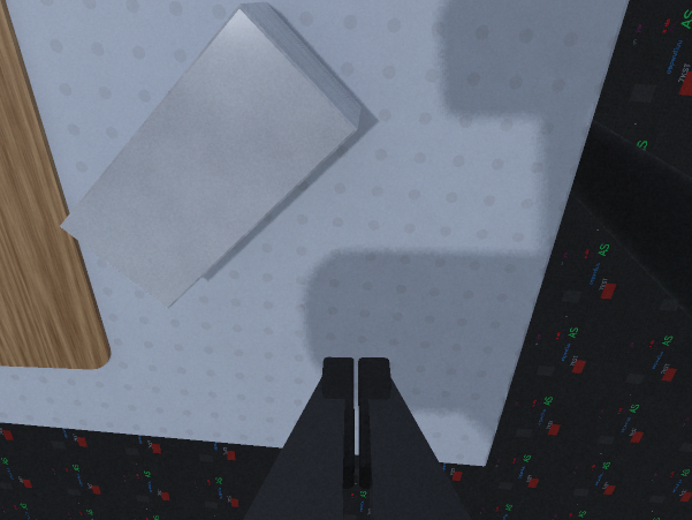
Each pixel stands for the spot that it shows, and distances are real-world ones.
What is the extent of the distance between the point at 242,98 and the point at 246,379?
0.16 meters

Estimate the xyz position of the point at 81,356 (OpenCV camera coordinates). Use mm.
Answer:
(-144, 52, 262)

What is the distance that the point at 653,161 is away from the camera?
499 millimetres

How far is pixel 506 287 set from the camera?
0.23m

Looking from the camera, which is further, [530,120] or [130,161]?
[530,120]

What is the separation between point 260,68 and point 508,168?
109 mm

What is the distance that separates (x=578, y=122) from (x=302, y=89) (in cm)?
11.2

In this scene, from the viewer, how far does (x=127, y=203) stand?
0.18 m

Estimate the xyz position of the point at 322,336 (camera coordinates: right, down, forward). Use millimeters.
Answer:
(-12, 39, 249)

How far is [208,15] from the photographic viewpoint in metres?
0.18

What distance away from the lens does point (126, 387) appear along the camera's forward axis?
27.5 cm

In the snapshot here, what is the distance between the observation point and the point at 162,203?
0.17 metres

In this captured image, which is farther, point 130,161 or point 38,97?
point 38,97

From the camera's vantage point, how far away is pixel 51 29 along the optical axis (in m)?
0.18

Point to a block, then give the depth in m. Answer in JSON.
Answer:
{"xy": [215, 156], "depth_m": 0.165}

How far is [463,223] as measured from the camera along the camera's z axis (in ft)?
0.70

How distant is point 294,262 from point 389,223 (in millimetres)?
49
